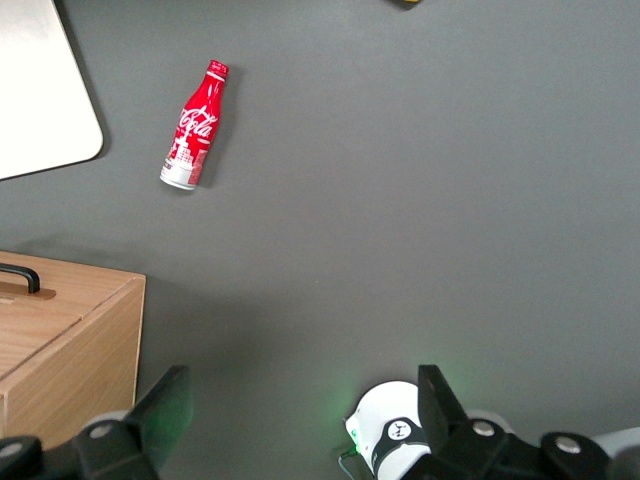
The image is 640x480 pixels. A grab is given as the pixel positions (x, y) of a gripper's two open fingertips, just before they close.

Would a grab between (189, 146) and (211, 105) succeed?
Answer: No

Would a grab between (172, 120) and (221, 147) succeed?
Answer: Yes

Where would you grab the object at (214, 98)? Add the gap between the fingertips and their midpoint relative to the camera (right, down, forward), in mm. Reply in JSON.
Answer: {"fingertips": [[177, 116], [222, 135]], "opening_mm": 70, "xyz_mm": [-186, -171, 573]}

